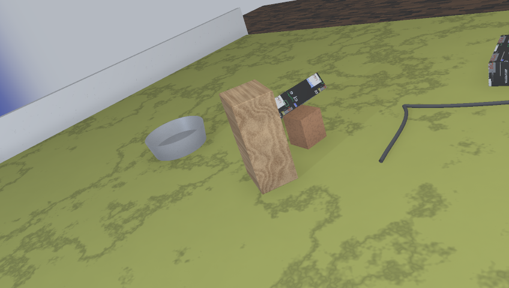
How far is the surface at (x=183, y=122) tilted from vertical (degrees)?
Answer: 10
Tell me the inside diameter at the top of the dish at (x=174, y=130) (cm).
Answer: 12.1
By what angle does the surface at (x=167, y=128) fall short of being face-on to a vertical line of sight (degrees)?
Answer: 80
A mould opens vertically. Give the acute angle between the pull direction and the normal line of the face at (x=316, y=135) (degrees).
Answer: 90
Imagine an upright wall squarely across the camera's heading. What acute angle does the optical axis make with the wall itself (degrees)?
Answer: 64
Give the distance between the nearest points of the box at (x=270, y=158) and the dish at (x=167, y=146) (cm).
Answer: 16.5
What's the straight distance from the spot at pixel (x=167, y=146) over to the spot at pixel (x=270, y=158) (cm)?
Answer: 26.3
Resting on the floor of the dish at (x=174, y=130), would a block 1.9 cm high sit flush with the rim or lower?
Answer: yes
